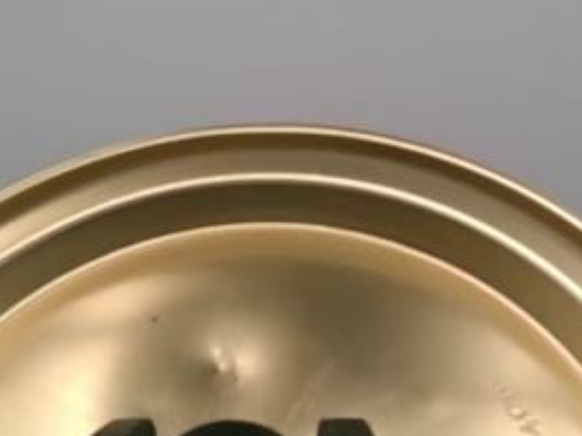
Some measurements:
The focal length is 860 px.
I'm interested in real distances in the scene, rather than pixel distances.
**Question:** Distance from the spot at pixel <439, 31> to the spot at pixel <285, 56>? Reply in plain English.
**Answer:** The actual distance between the spot at pixel <285, 56> and the spot at pixel <439, 31> is close to 7.1 cm.

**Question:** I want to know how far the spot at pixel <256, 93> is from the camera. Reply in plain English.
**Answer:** The image puts the spot at pixel <256, 93> at a depth of 40.7 cm.

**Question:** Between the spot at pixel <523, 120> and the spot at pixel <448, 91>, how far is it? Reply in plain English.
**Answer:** Between the spot at pixel <448, 91> and the spot at pixel <523, 120>, the distance is 3.7 cm.

